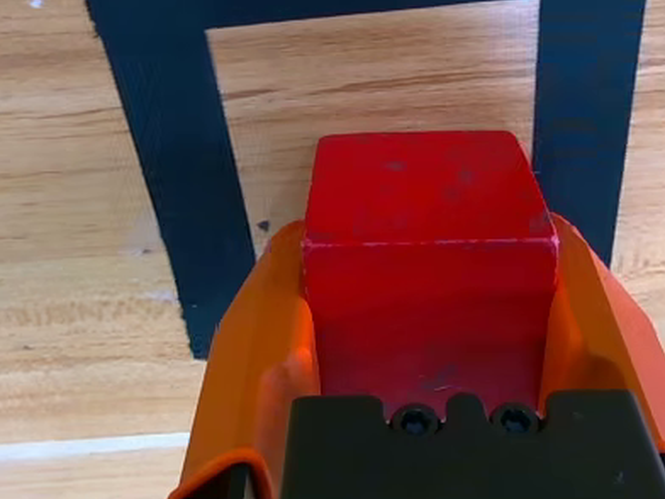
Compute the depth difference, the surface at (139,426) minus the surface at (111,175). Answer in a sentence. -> Measured from the camera, the surface at (139,426) sits behind the surface at (111,175) by 4.6 centimetres.
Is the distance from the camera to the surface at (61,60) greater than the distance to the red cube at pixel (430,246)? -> yes
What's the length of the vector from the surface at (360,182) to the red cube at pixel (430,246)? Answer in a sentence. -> The real-world distance between the surface at (360,182) and the red cube at pixel (430,246) is approximately 2.0 centimetres.
